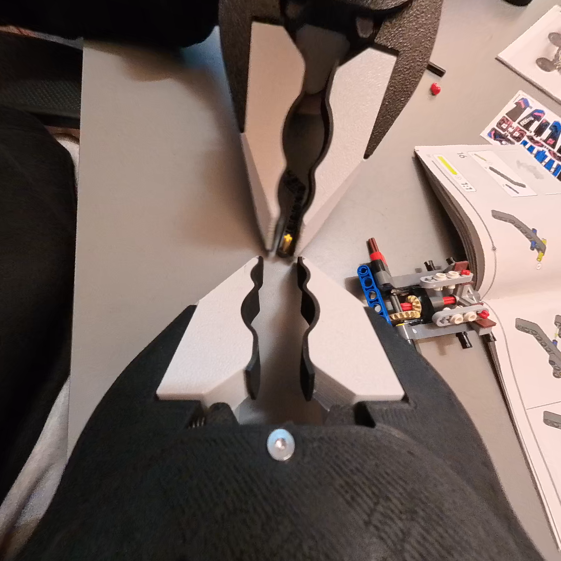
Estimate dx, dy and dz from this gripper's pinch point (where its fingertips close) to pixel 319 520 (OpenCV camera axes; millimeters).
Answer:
(7, 55, -113)

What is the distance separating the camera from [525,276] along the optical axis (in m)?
0.16

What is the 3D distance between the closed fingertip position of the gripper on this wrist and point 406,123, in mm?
171

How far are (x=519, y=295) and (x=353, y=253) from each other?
0.391 ft

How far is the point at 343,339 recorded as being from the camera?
0.259 ft

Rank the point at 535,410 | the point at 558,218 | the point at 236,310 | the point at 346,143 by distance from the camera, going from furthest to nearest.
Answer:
the point at 558,218, the point at 535,410, the point at 346,143, the point at 236,310

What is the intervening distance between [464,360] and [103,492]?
0.606 ft

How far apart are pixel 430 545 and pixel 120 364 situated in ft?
0.48

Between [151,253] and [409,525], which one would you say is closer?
[409,525]

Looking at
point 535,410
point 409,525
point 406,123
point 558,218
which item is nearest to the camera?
point 409,525

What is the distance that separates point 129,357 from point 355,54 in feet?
0.63

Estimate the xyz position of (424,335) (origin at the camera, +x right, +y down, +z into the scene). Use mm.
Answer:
(84, 32, 136)

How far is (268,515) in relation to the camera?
0.133 feet

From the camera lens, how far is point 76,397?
12.4 centimetres

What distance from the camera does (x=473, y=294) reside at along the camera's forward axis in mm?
147

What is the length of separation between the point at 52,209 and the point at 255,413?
185 millimetres

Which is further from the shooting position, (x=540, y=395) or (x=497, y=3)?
(x=497, y=3)

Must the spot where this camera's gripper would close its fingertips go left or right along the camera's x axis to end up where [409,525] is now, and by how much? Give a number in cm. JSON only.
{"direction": "right", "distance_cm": 2.2}

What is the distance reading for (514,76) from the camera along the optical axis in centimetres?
23.6

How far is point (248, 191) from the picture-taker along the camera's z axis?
6.69 inches

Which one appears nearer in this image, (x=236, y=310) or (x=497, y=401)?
(x=236, y=310)

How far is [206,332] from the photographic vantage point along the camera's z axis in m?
0.08

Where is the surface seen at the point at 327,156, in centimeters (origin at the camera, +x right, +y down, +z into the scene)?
(2.4, -6.3, 12.0)

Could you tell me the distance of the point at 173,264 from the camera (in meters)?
0.15

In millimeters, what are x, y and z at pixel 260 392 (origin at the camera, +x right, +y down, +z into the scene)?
(-11, 64, 134)

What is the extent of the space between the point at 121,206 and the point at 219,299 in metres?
0.12

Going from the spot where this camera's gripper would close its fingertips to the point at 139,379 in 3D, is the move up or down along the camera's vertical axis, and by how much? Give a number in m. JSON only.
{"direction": "down", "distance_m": 0.042}
